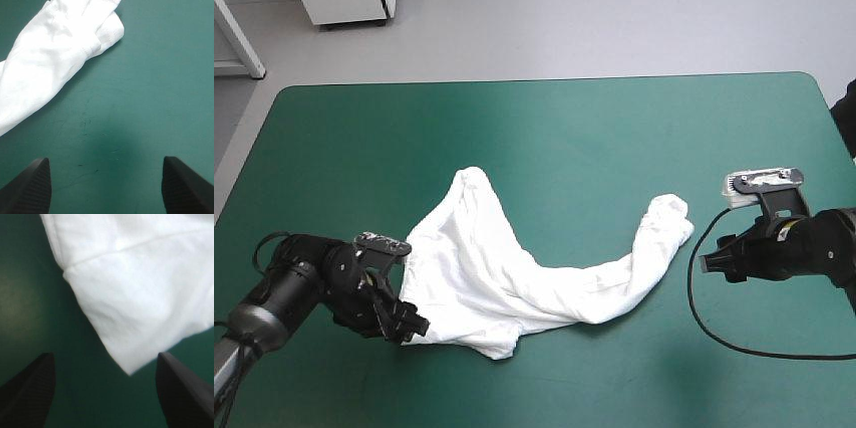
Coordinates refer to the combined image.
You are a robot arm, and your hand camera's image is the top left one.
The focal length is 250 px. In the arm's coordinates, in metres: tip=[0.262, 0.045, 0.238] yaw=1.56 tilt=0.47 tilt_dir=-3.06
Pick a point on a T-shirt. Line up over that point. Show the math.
T-shirt: at (31, 71)
Going straight down, the gripper lands at: (106, 153)
Error right in the picture ≈ -0.089 m
Error up in the picture ≈ 0.091 m
Picture right, in the arm's axes = (cos(yaw), sin(yaw)) = (cos(1.56), sin(1.56)) = (0.011, 1.000)
Picture up, in the arm's axes = (-sin(yaw), cos(yaw)) = (-1.000, 0.011)
Move = error right × picture right + error up × picture up = -0.089 × (0.011, 1.000) + 0.091 × (-1.000, 0.011) = (-0.092, -0.088) m
New position = tip + move = (0.262, 0.045) + (-0.092, -0.088) = (0.170, -0.043) m
Length of the move = √((-0.092)² + (-0.088)²) = 0.127 m
Lined up before the move (within 0.02 m)? 0.127 ≥ 0.02, so no
